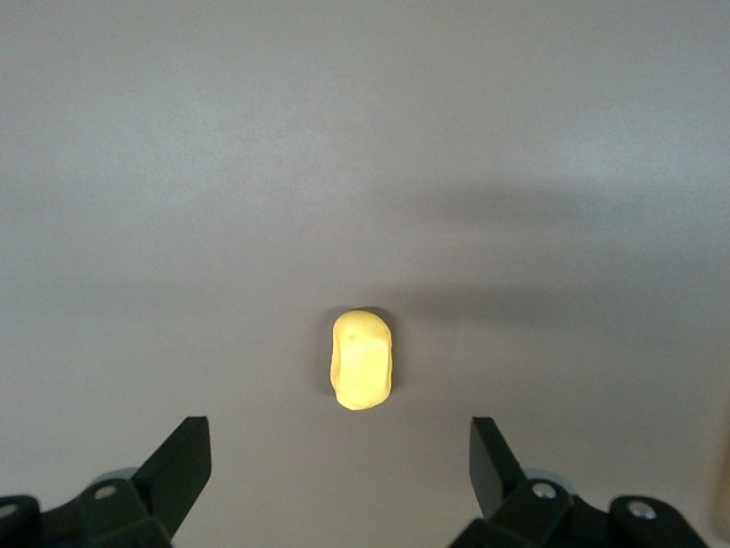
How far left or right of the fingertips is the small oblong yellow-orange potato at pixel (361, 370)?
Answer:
0.004 m right
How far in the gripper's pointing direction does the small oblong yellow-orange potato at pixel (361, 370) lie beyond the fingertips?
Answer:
0.210 m
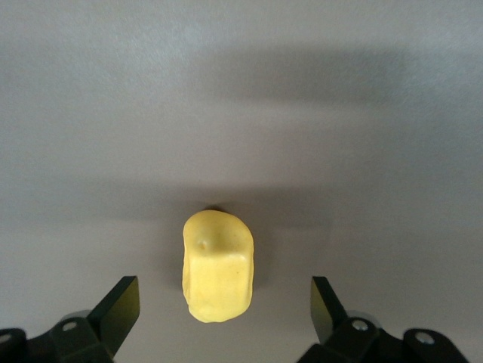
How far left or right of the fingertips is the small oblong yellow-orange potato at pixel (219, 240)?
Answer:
0.005 m left
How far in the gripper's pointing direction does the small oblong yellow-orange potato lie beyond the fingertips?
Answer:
0.025 m
